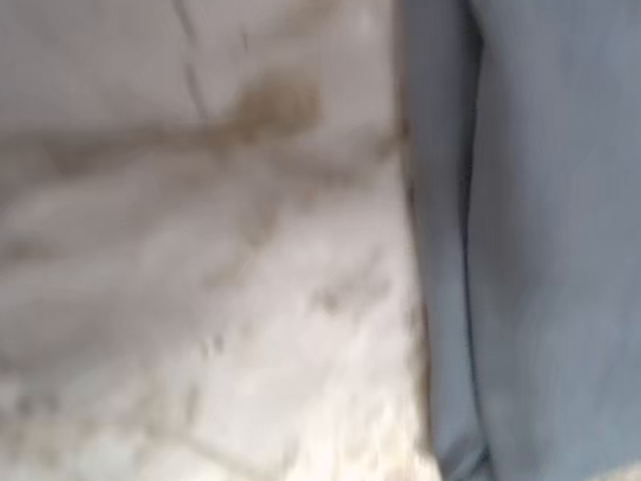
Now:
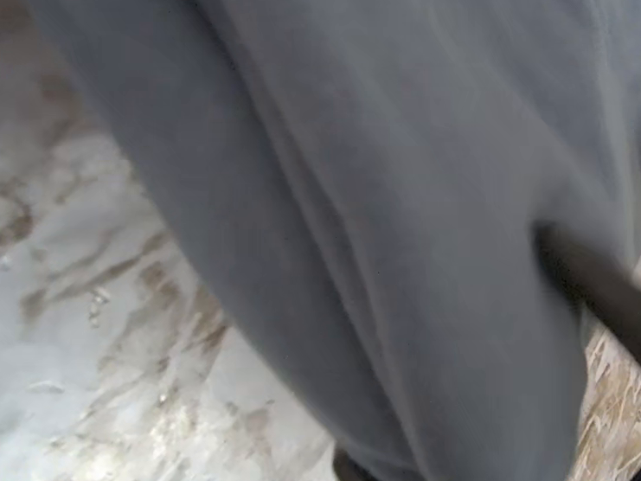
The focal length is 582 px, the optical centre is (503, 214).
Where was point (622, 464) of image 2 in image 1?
out of view
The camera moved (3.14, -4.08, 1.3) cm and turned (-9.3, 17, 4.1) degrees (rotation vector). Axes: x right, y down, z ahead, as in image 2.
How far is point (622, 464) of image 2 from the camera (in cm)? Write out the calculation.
Same point in image 1: out of view, so can't triangulate
Estimated depth ≈ 36.4 cm
